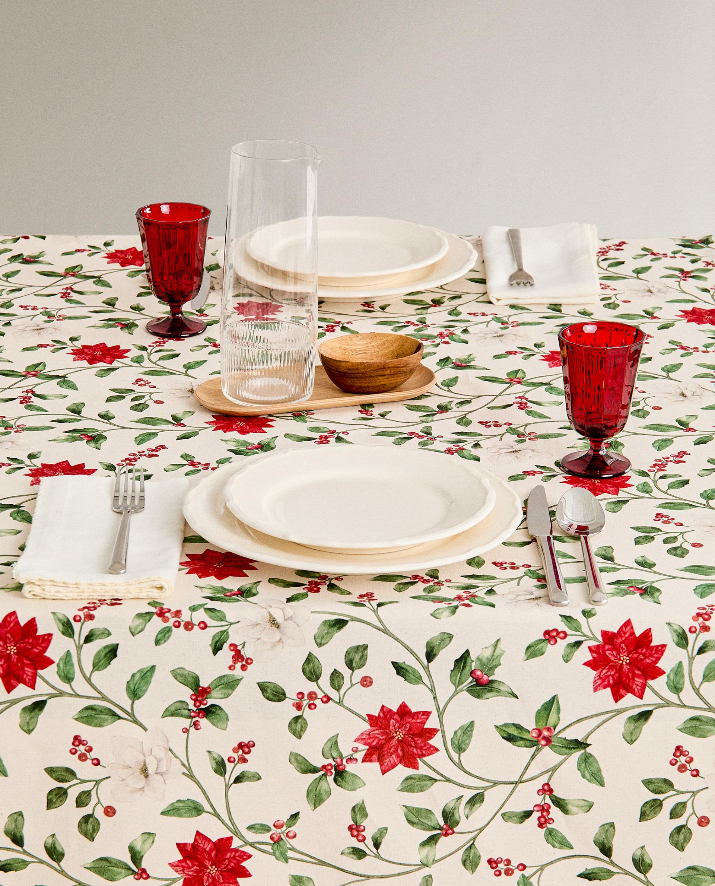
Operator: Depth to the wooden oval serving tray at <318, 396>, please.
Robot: 1.5 meters from the camera.
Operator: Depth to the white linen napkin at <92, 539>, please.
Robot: 1.2 meters from the camera.
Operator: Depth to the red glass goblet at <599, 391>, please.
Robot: 1.3 meters from the camera.
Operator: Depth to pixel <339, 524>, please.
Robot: 1.2 meters from the camera.
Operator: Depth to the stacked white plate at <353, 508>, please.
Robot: 1.3 meters from the camera.
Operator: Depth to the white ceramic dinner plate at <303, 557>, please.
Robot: 1.2 meters from the camera.
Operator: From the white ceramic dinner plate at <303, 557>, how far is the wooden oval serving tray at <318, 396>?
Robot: Around 0.3 meters, point to point.
